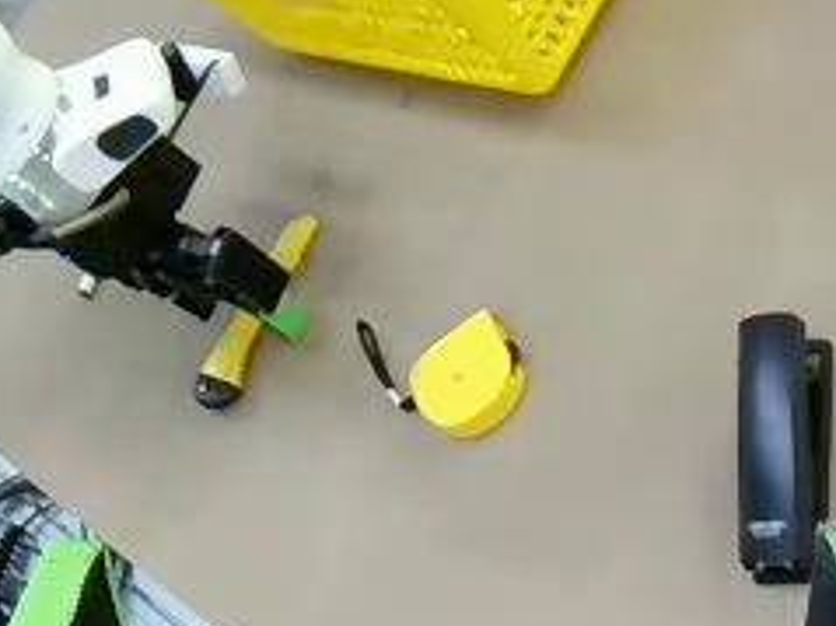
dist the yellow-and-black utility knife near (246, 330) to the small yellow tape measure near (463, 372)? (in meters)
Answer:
0.183 meters.
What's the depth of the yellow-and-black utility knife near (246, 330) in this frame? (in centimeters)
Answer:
79.4 centimeters.
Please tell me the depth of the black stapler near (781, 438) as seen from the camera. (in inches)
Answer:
20.7 inches.
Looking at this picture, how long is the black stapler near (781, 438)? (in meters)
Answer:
0.119 meters.
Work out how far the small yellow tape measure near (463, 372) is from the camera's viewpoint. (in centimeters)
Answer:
67.2 centimeters.
